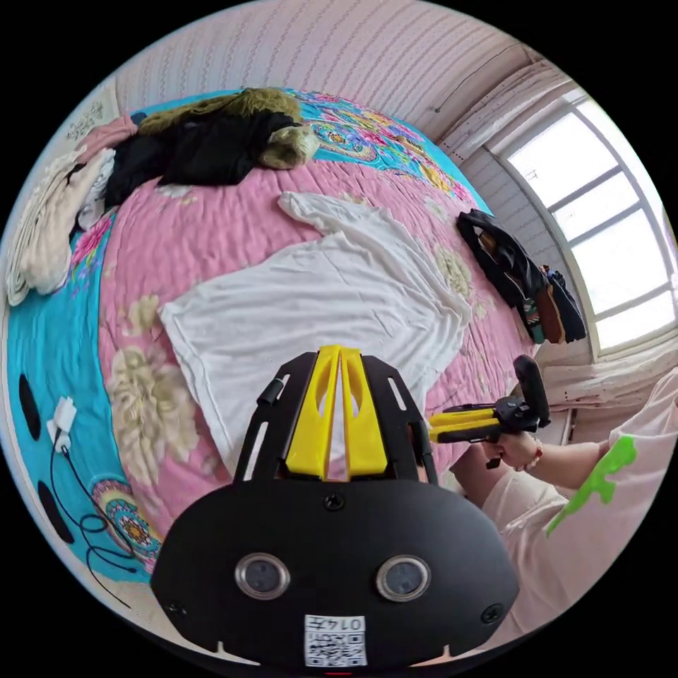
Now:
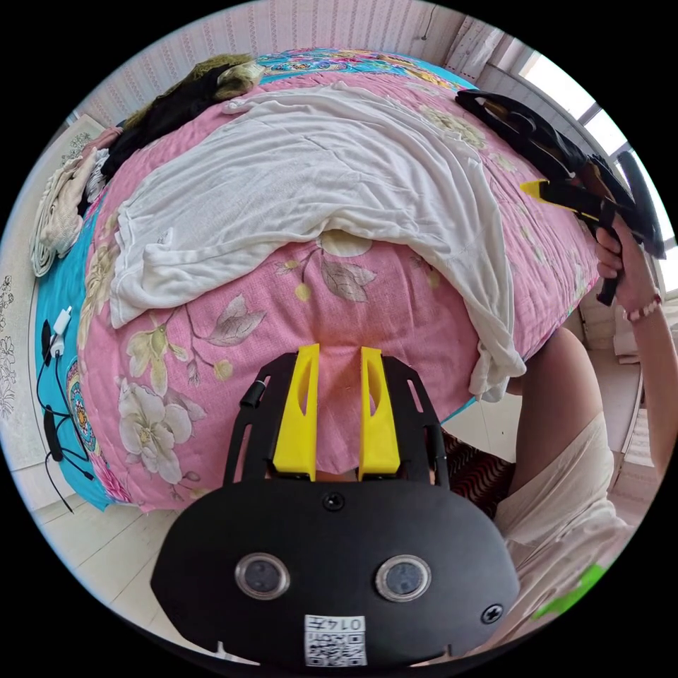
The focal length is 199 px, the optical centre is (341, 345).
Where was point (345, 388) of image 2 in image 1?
hidden
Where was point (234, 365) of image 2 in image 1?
hidden
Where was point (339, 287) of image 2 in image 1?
hidden
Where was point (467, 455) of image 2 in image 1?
hidden
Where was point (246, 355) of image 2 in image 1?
hidden
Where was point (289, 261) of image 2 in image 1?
hidden
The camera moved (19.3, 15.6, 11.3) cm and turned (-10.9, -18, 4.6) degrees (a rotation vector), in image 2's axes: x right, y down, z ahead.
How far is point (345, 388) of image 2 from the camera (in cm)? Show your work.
Same point in image 1: hidden, so can't triangulate
Estimated depth ≈ 17.0 cm
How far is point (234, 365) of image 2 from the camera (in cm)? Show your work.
Same point in image 1: hidden, so can't triangulate
Estimated depth ≈ 15.9 cm
